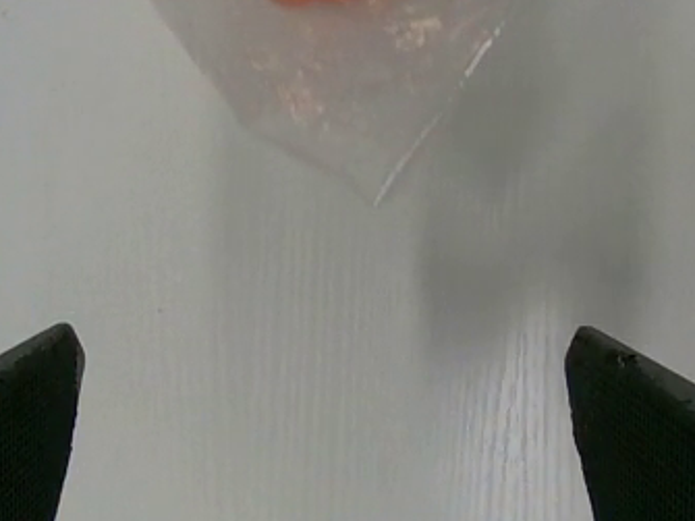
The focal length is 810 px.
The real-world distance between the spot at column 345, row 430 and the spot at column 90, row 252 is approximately 130mm.
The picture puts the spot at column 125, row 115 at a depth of 328mm.
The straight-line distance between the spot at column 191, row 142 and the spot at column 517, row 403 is 157mm.
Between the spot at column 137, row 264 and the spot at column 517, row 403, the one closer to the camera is the spot at column 517, row 403.
